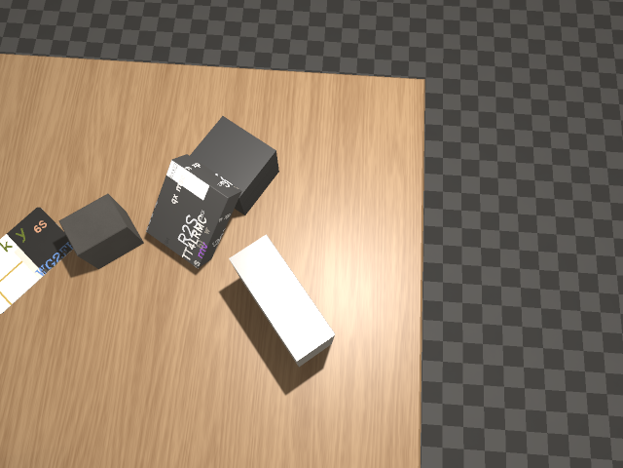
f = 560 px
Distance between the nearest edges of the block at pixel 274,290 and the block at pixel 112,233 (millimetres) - 92 millimeters
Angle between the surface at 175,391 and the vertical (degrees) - 90 degrees
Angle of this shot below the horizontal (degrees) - 73 degrees
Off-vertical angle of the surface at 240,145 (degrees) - 90 degrees
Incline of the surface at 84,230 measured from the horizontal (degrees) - 0 degrees
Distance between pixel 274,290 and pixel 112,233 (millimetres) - 143 millimeters
